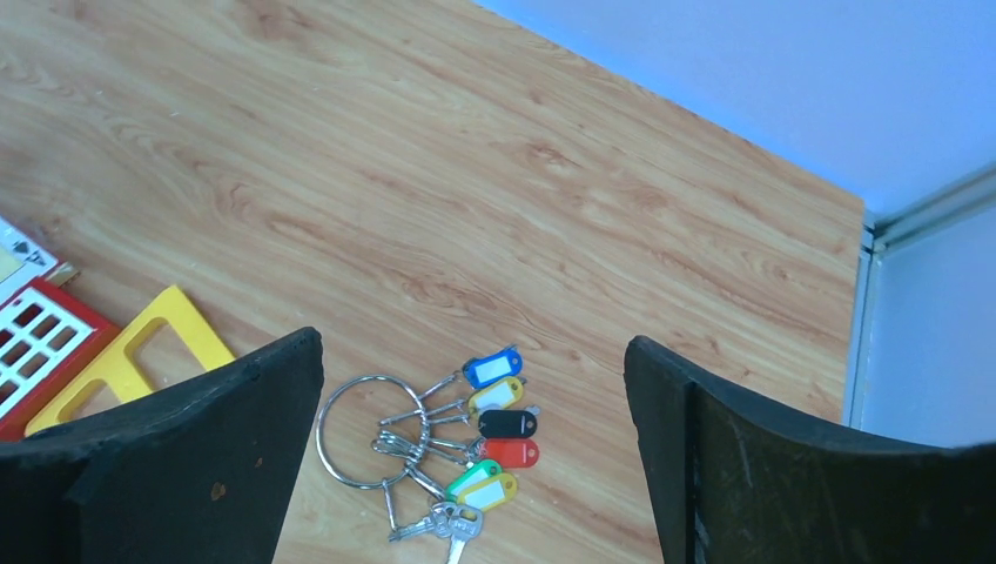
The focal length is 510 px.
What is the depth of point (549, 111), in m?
0.54
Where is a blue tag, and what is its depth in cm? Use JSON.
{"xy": [496, 367], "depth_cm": 41.7}
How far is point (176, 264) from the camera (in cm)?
40.1
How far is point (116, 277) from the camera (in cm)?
38.8
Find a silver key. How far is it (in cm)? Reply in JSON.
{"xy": [468, 517], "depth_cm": 37.5}
